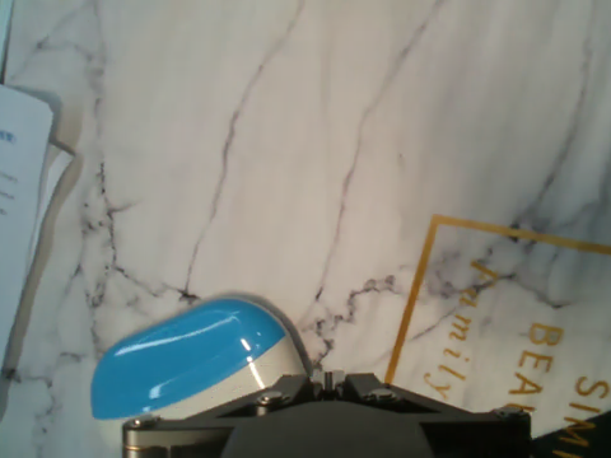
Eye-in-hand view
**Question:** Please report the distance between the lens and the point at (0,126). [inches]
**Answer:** Approximately 17.1 inches.

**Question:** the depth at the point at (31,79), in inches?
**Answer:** Approximately 16.9 inches.

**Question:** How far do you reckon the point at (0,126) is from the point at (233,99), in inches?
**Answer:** Approximately 7.2 inches.

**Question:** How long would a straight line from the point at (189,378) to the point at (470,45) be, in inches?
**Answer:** Approximately 10.8 inches.

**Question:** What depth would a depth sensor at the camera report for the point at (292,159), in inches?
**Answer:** Approximately 14.9 inches.

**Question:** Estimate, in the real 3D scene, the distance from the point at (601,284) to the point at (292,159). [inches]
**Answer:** Approximately 8.1 inches.

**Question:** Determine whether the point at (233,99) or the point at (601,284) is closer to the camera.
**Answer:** The point at (601,284).

